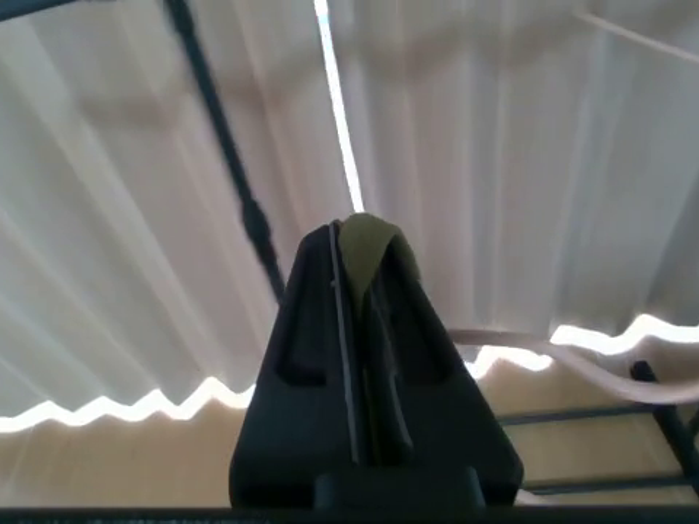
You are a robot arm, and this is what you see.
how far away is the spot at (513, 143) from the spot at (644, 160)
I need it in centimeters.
About 24.7 centimeters, straight-line.
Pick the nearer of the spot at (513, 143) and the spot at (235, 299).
The closer one is the spot at (513, 143).
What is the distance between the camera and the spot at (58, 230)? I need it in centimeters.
Roughly 86.5 centimeters from the viewpoint.
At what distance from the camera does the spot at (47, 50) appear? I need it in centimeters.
62.6 centimeters from the camera.
